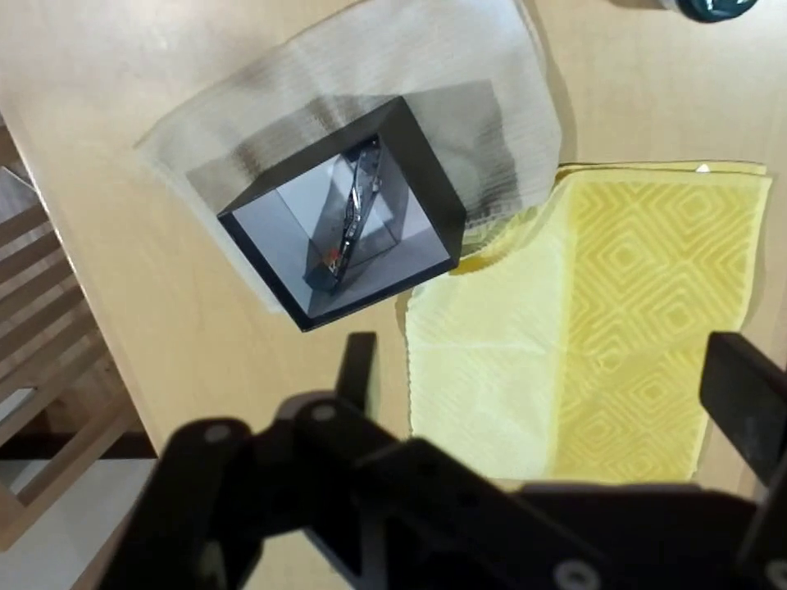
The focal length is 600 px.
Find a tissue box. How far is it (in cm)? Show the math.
Location: (284, 218)
Endpoints: (304, 147), (387, 296)
Apparent span = √((387 - 304)² + (296 - 147)²) = 171 px
Actual span ≈ 14.8 cm
Depth = focal length × actual span / apparent span = 600 × 14.8 / 171 = 51.9 cm
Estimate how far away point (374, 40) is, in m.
0.488
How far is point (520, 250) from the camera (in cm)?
56.8
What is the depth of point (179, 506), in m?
0.089
